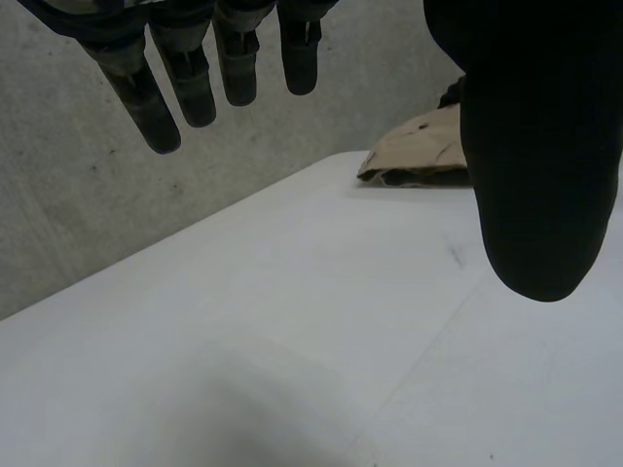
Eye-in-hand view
> How far does the point at (x=509, y=376) lie from the point of view of this shot, in centimeters? Number only.
23.5
> Find the distance between the point at (x=384, y=287) and the camera. (in centimeters) Number only.
35.7
> How far back from the lens is the point at (x=253, y=426), in centimeters? Number only.
24.9
